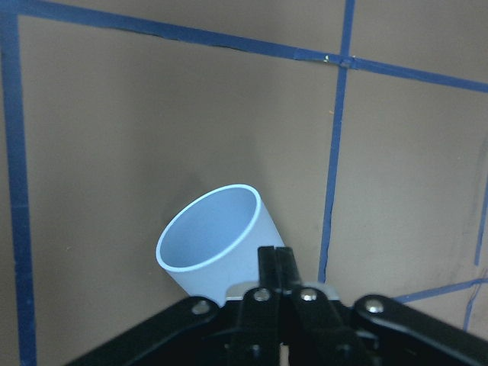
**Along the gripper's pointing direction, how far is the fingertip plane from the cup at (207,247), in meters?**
0.074 m

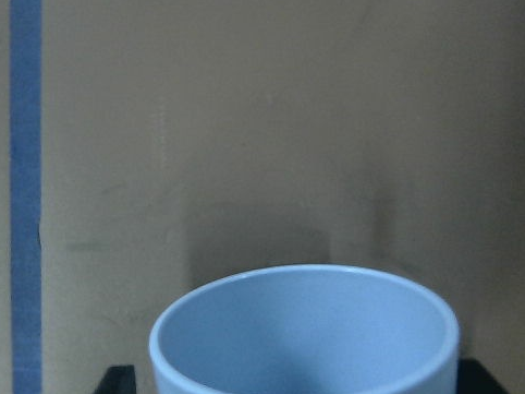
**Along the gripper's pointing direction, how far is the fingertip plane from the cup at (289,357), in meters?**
0.008 m

